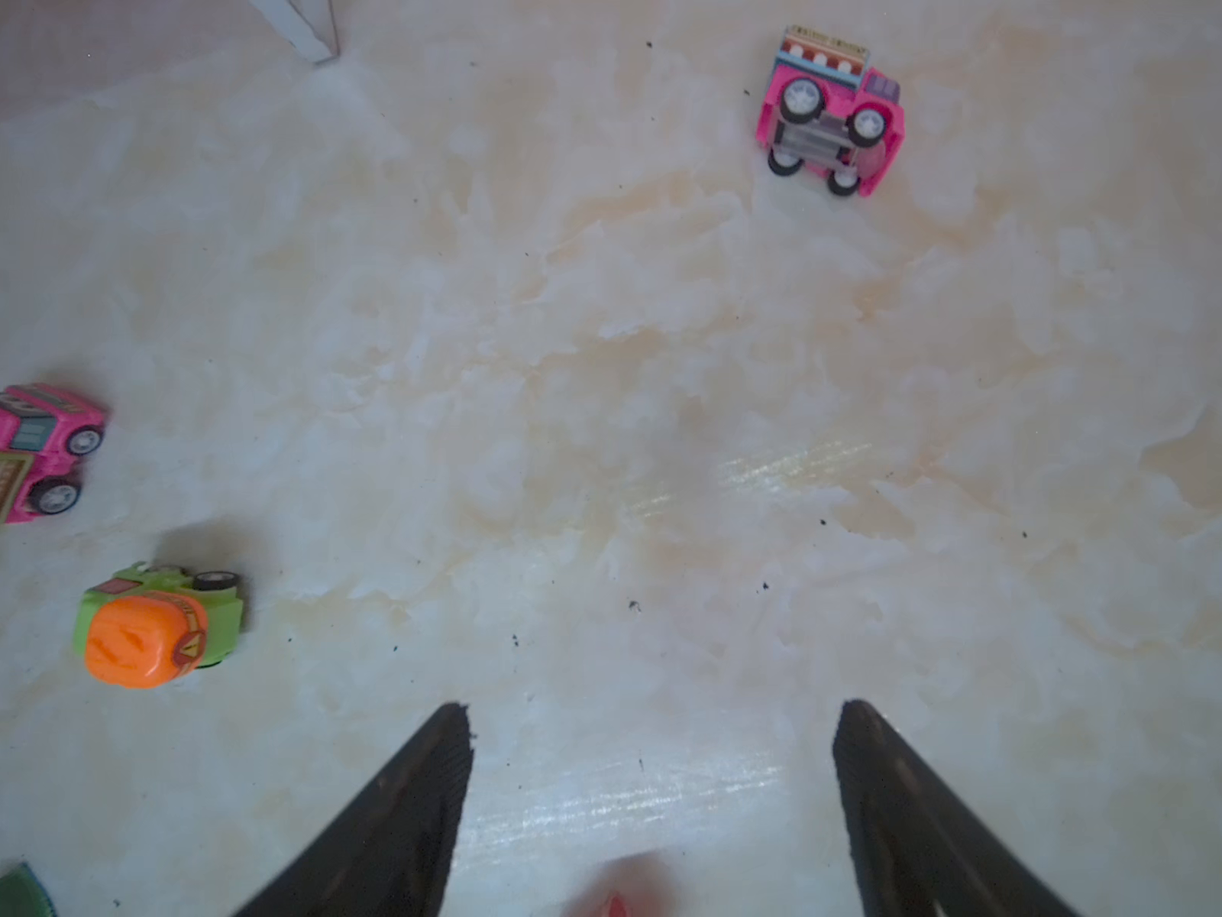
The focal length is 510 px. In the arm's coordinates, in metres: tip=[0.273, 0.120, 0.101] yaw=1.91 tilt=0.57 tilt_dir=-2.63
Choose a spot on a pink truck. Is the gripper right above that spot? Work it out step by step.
Pink truck: pixel (830, 125)
Going straight down, the gripper lands at: (673, 611)
Gap right in the image ≈ 0.054 m
Gap up in the image ≈ 0.150 m
Image right, in the arm's axes = (cos(yaw), sin(yaw)) = (cos(1.91), sin(1.91)) = (-0.333, 0.943)
Image up, in the arm's axes = (-sin(yaw), cos(yaw)) = (-0.943, -0.333)
Move = gap right · image right + gap up · image up = 0.054 · (-0.333, 0.943) + 0.150 · (-0.943, -0.333) = (-0.159, 0.001) m
Target = tip + move = (0.273, 0.120) + (-0.159, 0.001) = (0.114, 0.121) m
Length of the move = √((-0.159)² + 0.001²) = 0.159 m
Lined up (within 0.02 m)? 0.159 ≥ 0.02, so no
